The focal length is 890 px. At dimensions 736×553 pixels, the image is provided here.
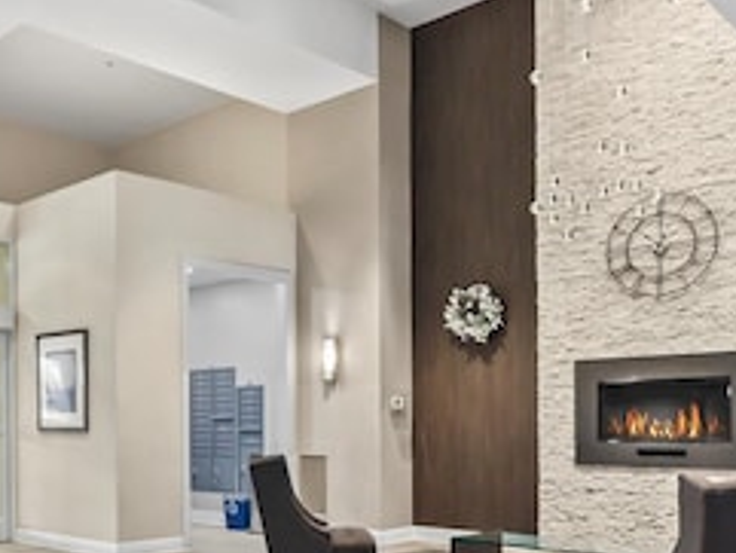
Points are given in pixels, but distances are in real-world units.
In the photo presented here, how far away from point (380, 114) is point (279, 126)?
131 centimetres

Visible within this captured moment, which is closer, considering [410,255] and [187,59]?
[187,59]

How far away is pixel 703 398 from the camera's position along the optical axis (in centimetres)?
767

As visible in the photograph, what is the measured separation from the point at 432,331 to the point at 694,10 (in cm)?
351

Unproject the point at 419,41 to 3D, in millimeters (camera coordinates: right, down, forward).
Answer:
(425, -2371, 9701)

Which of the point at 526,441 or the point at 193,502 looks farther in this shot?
the point at 193,502

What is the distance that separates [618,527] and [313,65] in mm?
4759

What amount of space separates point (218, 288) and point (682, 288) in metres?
5.41

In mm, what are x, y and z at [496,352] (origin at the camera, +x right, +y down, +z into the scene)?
(1137, 758, 8971)

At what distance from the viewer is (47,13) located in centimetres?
680

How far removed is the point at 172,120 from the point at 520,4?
4.07 meters

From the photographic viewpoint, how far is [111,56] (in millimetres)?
8577

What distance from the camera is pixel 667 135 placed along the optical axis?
313 inches

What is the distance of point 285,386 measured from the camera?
30.7 feet

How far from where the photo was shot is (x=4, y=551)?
747 cm

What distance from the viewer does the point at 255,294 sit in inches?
421

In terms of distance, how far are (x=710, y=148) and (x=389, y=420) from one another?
3.57 m

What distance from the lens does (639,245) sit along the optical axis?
26.3 ft

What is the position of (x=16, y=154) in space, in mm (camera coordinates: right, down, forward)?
(-4182, -1471, 10130)

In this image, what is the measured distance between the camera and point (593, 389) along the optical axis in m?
8.09

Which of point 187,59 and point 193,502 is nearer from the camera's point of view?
point 187,59
